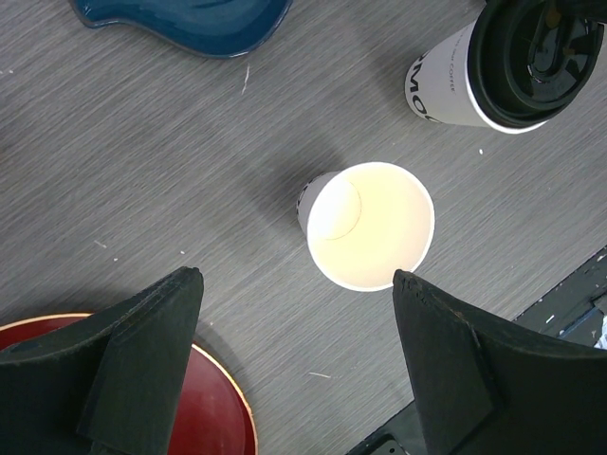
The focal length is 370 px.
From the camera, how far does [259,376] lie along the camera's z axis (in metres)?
0.37

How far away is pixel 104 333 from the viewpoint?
0.08 metres

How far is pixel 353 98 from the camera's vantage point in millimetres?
337

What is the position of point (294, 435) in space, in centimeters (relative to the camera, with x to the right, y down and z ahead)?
(-1.0, 21.8, 39.1)

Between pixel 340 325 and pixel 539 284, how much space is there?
238 millimetres

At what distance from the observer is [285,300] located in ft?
1.18

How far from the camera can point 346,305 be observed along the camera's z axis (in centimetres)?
37.5

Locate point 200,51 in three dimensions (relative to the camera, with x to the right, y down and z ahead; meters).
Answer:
(-0.077, -0.132, 0.275)

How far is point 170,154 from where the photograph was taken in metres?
0.31

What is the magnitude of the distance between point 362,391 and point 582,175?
33.8cm

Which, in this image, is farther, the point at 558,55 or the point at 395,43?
the point at 395,43

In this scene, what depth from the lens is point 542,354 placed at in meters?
0.06

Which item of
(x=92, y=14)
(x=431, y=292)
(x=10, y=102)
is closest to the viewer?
(x=431, y=292)

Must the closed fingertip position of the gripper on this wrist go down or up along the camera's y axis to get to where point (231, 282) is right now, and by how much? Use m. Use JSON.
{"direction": "down", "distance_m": 0.030}

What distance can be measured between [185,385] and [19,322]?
0.15 metres

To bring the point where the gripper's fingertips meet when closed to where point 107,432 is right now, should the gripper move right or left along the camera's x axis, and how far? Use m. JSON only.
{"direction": "left", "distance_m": 0.038}

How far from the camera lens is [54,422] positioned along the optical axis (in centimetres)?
6.2

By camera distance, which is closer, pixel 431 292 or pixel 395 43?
pixel 431 292

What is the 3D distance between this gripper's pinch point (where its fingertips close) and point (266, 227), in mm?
196

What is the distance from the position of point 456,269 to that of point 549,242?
4.66 inches

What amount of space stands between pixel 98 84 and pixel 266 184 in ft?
0.51

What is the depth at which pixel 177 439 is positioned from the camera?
1.179 feet

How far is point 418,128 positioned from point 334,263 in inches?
6.62

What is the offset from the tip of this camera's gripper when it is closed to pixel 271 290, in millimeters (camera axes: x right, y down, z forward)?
(-28, 40, 205)

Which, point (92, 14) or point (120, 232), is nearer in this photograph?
point (92, 14)

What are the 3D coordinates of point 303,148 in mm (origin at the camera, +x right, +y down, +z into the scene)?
(0, -73, 336)

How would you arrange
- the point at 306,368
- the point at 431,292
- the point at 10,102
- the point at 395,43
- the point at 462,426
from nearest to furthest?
1. the point at 462,426
2. the point at 431,292
3. the point at 10,102
4. the point at 395,43
5. the point at 306,368
